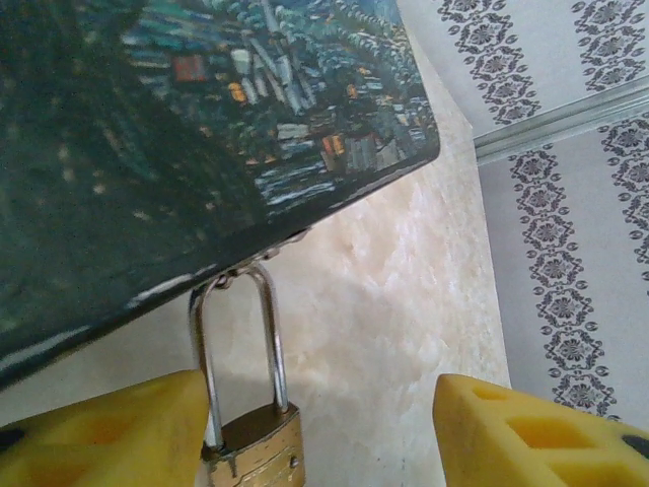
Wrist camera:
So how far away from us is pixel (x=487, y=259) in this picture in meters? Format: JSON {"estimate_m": 0.560}
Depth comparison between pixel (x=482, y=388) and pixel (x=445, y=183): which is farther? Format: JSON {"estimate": "pixel (x=445, y=183)"}
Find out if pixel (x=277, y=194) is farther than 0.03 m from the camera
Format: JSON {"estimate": true}
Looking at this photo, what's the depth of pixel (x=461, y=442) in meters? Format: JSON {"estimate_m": 0.078}
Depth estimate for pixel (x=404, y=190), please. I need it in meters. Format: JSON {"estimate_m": 0.361}
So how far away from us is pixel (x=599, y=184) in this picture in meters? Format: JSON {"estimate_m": 0.597}
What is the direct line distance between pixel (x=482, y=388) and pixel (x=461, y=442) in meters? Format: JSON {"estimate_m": 0.012}
